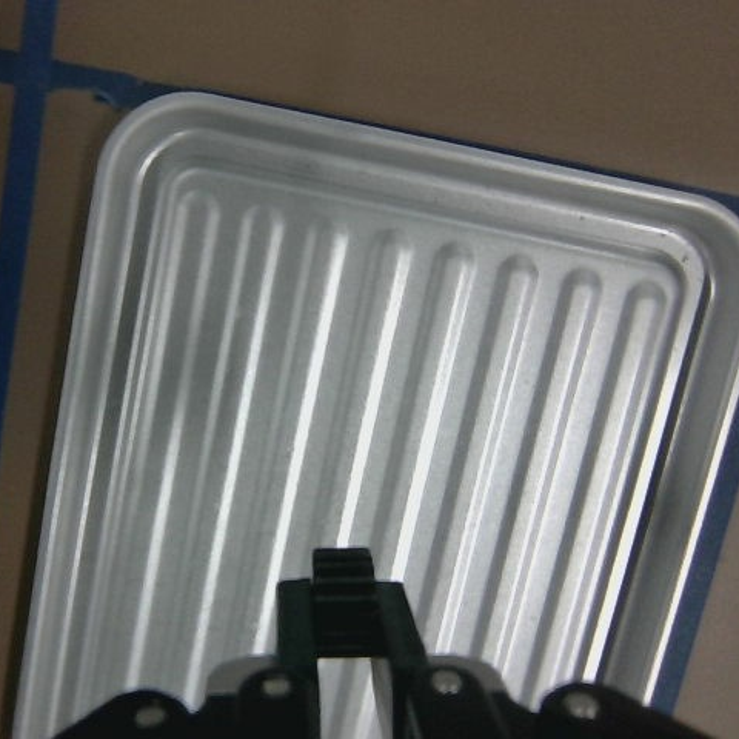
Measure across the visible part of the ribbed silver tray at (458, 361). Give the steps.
Physical span ≈ 20.6 cm
Edge pixels: (61, 407), (702, 512)
Span in the image = √((702 − 61)² + (512 − 407)²) = 650 px
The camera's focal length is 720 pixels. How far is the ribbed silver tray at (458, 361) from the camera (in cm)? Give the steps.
Depth = focal length × physical span ÷ span in the image = 720 × 20.6 ÷ 650 = 22.8 cm
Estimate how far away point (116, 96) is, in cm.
22.0
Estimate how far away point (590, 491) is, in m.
0.231
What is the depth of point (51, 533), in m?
0.234
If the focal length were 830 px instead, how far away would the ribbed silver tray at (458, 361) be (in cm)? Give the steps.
Depth = focal length × physical span ÷ span in the image = 830 × 20.6 ÷ 650 = 26.3 cm
